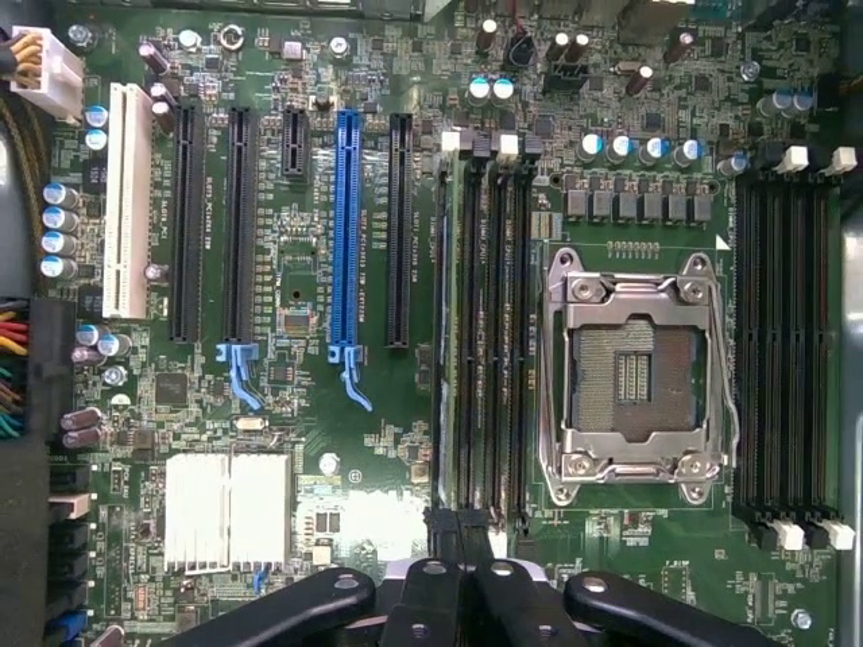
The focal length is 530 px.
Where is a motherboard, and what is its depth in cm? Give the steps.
Location: (472, 256)
Edges: (80, 323), (836, 322)
Apparent span = sqrt((836 - 80)**2 + (323 - 322)**2) = 756 px
Physical span ~ 30.6 cm
Distance = focal length * physical span / apparent span = 530 * 30.6 / 756 = 21.5 cm
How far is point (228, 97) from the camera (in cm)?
20.9
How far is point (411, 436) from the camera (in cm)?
21.1
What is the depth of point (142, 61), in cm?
20.7
